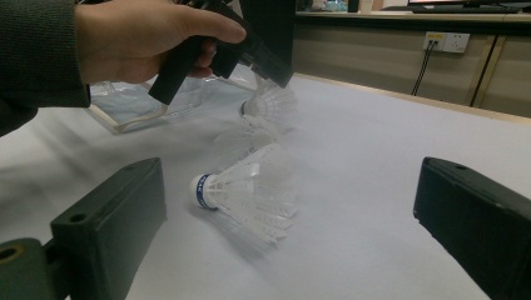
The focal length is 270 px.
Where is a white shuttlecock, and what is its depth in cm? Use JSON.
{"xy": [251, 190], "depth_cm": 16.1}
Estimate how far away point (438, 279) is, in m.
0.156
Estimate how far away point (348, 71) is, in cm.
169.7
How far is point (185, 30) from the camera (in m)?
0.224
